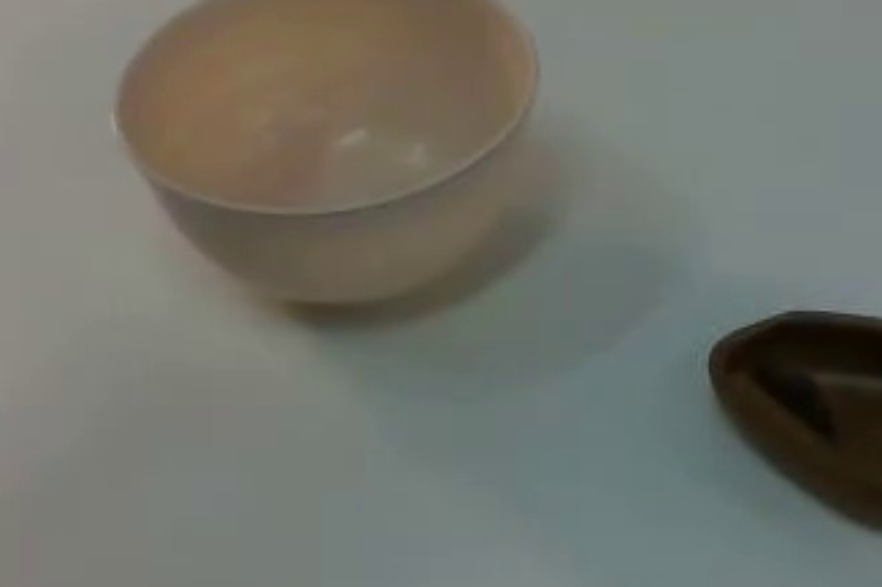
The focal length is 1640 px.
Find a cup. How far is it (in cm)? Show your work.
Location: (859, 409)
Endpoints: (832, 510), (871, 316)
Apparent span = sqrt((871 - 832)^2 + (510 - 316)^2) = 198 px
Real span ≈ 6.6 cm
Depth = focal length * real span / apparent span = 1640 * 6.6 / 198 = 54.7 cm
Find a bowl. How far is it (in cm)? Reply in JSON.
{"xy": [326, 114], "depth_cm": 63.3}
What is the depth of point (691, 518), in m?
0.520
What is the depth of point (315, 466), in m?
0.541
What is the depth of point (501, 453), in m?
0.542
